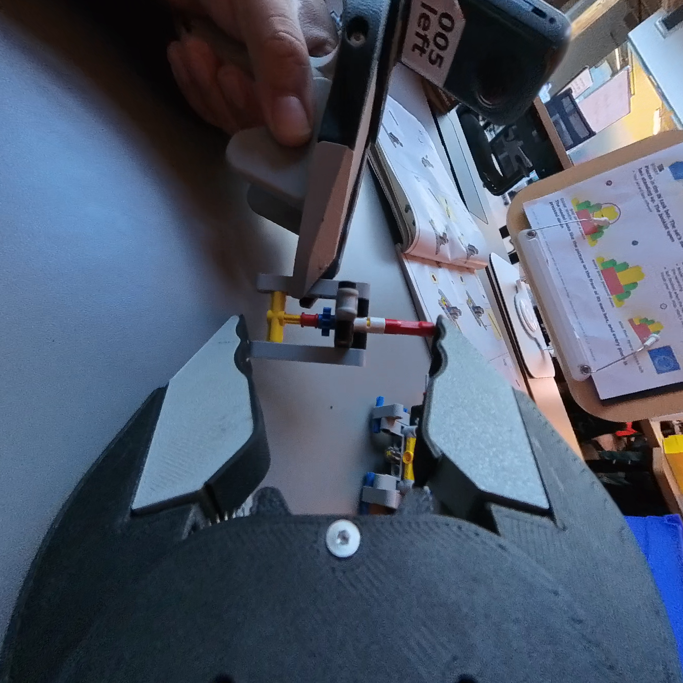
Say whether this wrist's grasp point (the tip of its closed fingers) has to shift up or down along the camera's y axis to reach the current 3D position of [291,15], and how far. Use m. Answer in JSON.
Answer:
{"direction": "up", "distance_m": 0.120}

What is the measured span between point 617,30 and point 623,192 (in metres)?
7.985

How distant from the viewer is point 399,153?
0.339 meters

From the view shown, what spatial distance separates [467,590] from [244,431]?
0.181ft

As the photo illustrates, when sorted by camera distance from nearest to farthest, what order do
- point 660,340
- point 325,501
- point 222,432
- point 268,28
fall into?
point 222,432 → point 268,28 → point 325,501 → point 660,340

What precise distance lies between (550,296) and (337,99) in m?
0.385

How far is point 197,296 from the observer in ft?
0.458

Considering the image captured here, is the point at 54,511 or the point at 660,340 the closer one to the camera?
the point at 54,511

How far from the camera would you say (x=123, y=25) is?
0.158m

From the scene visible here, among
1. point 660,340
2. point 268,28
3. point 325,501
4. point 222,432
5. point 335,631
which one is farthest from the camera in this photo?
point 660,340

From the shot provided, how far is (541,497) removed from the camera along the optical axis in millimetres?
60

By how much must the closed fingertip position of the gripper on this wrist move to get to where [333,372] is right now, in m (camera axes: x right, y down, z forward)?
(-0.005, 0.034, 0.030)

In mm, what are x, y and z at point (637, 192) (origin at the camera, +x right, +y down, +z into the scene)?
(382, -192, 370)

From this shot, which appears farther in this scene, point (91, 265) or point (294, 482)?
point (294, 482)

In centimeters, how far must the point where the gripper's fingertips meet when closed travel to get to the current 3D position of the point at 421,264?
18.6

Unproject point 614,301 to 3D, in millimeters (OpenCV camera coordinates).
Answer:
(352, -51, 369)

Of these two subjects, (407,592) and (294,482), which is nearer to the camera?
(407,592)

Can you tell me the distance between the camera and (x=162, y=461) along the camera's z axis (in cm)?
6.6

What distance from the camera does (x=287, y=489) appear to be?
0.460 ft

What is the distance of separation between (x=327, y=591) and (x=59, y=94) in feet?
0.683

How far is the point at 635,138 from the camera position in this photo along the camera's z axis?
457.6 centimetres

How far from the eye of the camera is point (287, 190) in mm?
126

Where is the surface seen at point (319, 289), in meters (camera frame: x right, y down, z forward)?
(-0.011, -0.025, 0.136)

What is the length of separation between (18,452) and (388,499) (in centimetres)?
14.8

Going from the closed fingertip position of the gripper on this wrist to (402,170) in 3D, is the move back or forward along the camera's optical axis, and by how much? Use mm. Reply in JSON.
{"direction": "forward", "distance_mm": 166}

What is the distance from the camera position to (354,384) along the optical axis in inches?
7.56

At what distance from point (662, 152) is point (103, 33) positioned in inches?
22.81
